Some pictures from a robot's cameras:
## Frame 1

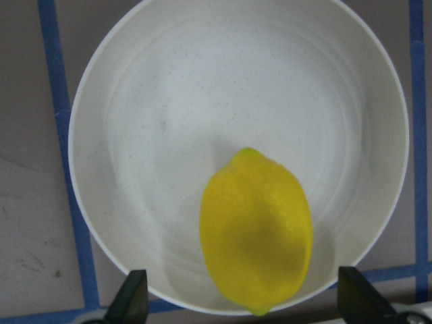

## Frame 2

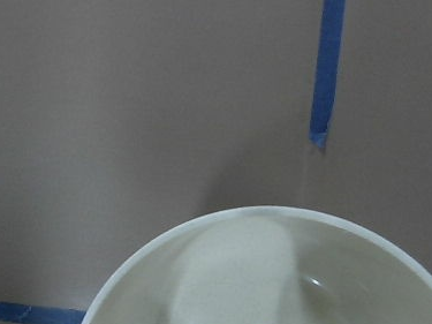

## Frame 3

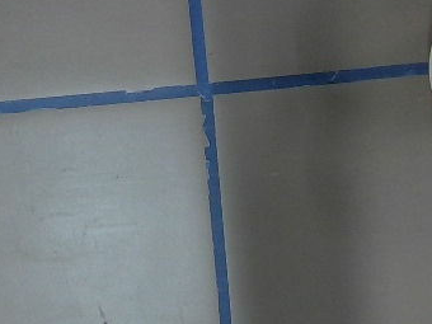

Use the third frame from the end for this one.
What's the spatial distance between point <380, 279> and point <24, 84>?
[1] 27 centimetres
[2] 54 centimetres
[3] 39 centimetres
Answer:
1
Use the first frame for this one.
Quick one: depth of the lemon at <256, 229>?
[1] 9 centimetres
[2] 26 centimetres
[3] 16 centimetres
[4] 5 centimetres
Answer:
3
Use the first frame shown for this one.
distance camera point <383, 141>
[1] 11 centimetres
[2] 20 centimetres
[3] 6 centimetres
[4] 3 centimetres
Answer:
2
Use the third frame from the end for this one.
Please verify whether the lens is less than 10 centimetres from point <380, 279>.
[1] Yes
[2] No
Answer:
2
